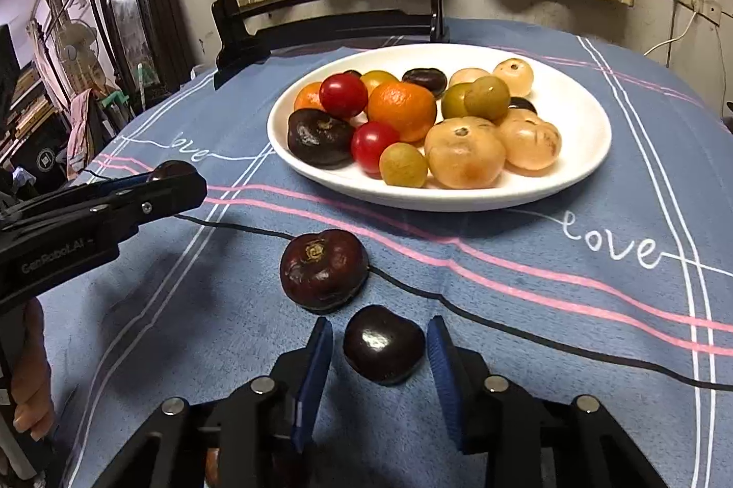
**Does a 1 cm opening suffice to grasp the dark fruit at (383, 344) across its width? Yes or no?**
no

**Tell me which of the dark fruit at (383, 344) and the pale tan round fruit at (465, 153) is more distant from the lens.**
pale tan round fruit

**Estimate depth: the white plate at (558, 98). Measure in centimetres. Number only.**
21.3

